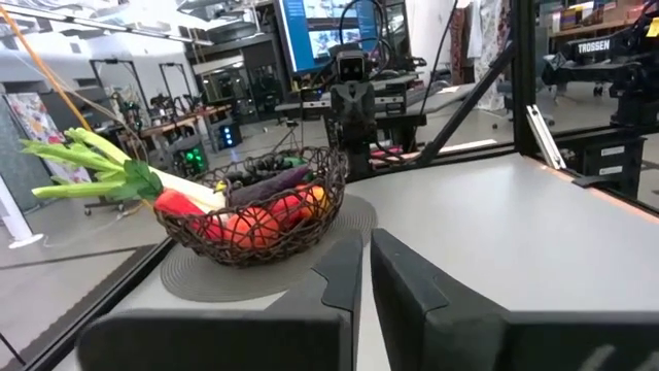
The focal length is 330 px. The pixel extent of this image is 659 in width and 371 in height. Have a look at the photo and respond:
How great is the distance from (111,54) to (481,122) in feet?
17.768

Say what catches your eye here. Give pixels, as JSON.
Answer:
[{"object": "purple eggplant", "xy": [271, 187]}]

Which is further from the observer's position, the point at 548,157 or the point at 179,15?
the point at 179,15

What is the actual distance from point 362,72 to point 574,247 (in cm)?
40.5

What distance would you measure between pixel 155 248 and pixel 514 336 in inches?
25.84

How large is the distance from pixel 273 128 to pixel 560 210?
558.3 centimetres

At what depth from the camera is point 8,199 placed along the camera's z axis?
3.627m

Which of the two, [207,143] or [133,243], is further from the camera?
[207,143]

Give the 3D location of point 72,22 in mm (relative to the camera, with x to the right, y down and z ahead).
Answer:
(-3632, -2329, 4615)

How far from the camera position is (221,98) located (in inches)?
214.90

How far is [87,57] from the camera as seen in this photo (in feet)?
15.775

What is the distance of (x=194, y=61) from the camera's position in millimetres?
5290

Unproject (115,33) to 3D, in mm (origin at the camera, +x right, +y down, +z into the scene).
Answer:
(-3202, -2296, 4881)

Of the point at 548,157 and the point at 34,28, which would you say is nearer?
the point at 548,157

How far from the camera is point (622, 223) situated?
410mm

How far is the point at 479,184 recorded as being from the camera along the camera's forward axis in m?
0.608

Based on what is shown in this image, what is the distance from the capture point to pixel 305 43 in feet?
4.314

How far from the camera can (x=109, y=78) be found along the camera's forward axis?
4859 millimetres
